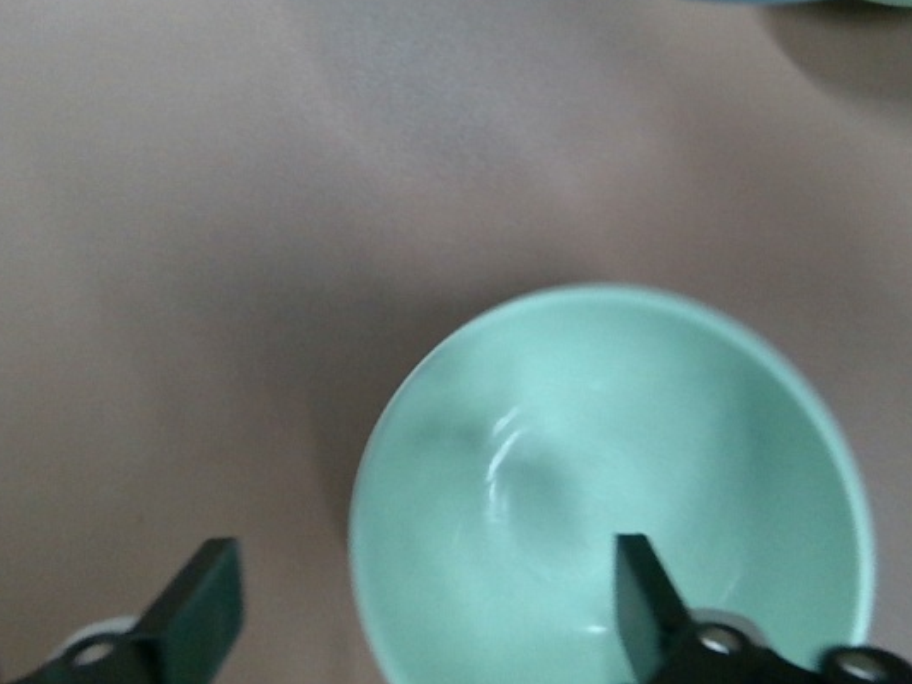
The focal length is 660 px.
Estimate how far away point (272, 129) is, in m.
0.28
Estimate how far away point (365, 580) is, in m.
0.18
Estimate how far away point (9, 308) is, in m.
0.27
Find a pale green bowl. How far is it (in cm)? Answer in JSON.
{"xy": [584, 414], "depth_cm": 22.9}
